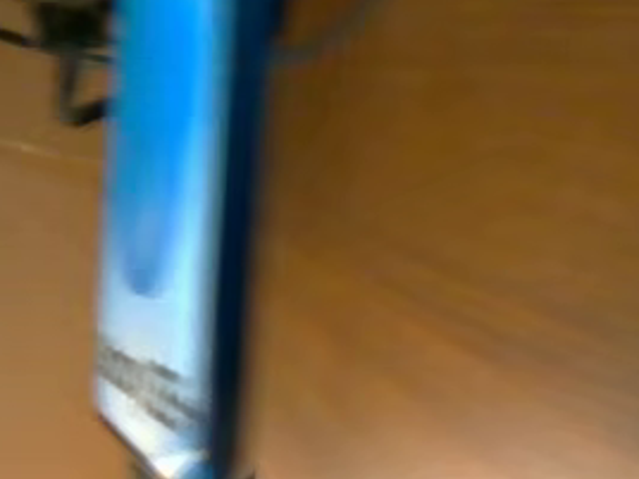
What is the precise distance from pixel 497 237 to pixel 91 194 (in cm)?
54.9

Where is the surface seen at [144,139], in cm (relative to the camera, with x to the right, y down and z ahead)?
(-3.1, -1.8, 14.0)

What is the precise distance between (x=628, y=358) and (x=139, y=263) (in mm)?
252

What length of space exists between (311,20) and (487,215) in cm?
35.5

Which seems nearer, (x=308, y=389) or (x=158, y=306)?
(x=158, y=306)

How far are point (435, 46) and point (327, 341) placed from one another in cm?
22.4

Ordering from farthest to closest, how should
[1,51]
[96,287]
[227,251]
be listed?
[96,287]
[1,51]
[227,251]

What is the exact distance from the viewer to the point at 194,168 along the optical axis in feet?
0.352

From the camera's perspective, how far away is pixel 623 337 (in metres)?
0.326

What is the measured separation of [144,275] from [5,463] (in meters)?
0.837

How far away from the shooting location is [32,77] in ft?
2.624

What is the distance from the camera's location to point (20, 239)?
0.827 m

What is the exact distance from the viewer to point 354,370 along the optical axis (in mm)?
530

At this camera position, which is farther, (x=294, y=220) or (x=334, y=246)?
(x=294, y=220)

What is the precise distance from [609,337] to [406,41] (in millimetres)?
287

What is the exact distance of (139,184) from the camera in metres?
0.140

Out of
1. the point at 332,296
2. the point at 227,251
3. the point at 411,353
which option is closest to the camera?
the point at 227,251

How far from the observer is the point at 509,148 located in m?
0.421

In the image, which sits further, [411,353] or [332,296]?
[332,296]

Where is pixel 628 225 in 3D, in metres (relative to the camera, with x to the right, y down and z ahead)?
(0.137, -0.006, 0.335)

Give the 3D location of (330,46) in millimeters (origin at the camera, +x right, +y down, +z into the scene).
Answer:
(10, -165, 662)

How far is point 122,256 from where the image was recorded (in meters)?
0.150

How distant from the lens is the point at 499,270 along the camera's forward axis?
1.341ft
